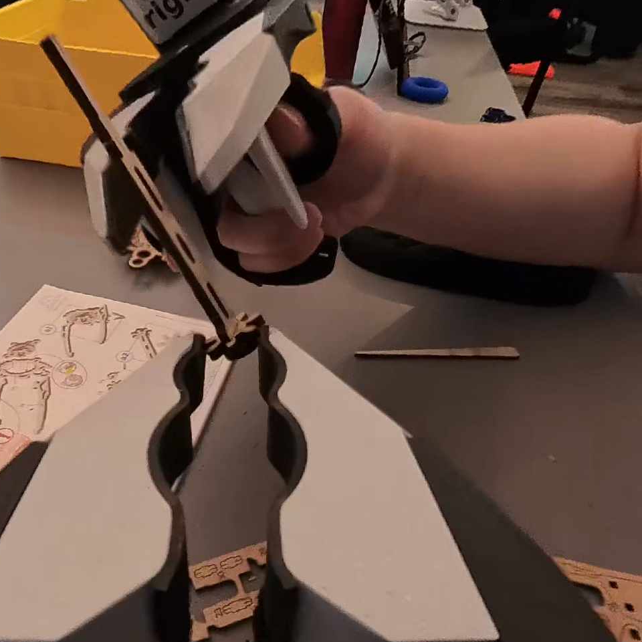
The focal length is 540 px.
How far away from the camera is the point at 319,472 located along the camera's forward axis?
0.087m

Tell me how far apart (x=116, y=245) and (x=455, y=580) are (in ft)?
0.361

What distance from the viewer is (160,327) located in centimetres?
33.0

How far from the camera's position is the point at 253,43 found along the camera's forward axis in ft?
0.533

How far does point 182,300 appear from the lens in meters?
0.356

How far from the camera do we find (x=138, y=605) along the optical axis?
6.2 centimetres

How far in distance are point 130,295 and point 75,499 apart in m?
0.295

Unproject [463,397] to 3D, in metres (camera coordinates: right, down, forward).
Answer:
(0.079, 0.047, 0.327)

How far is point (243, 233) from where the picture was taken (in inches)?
9.33

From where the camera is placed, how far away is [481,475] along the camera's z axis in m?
0.283

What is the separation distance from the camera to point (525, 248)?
37.8cm

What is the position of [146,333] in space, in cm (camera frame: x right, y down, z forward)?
(-11.1, 0.9, 32.5)

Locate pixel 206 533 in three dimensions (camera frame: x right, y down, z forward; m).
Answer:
(-0.052, 0.096, 0.227)

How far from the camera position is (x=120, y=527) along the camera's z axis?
0.072 metres
